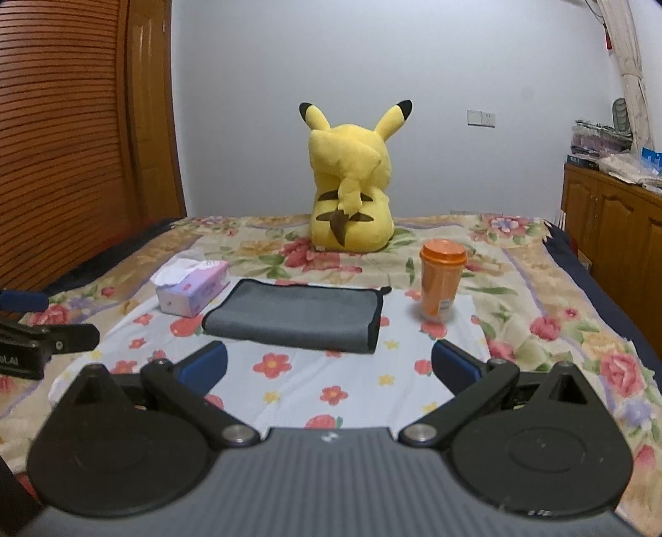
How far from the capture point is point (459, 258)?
0.462 metres

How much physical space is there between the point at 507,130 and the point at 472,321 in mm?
1503

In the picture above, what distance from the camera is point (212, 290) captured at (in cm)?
60.9

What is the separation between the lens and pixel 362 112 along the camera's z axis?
159.4 centimetres

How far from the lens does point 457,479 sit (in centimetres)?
4.1

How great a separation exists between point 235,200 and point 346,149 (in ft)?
4.648

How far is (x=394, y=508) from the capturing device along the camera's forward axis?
0.036m

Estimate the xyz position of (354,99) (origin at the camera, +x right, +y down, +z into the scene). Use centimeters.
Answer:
(13.4, -96.4, 157.0)

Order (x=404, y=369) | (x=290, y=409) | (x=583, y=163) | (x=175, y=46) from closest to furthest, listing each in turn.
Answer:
1. (x=290, y=409)
2. (x=404, y=369)
3. (x=583, y=163)
4. (x=175, y=46)

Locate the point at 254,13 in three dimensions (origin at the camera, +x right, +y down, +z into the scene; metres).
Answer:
(-0.483, -1.600, 1.396)

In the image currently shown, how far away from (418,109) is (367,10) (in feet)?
2.268

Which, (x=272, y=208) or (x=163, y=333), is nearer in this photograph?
(x=163, y=333)

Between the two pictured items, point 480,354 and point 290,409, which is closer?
point 290,409

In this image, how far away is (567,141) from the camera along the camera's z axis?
1.349 m

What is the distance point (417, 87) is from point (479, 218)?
94.9cm

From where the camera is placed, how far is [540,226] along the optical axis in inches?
35.41

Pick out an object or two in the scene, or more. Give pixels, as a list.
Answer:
- wooden wardrobe (57, 142)

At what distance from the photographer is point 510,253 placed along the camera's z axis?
2.644ft
